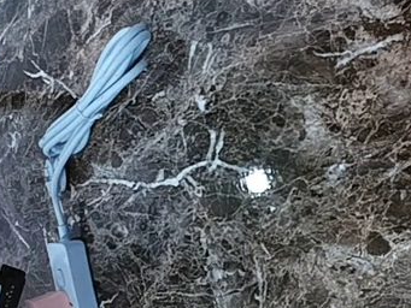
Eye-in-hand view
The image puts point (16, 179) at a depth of 52.6 centimetres.
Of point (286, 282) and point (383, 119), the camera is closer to point (383, 119).
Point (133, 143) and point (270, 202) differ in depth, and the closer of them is point (270, 202).
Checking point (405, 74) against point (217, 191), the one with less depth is point (405, 74).
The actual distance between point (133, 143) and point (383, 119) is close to 22.2 centimetres.
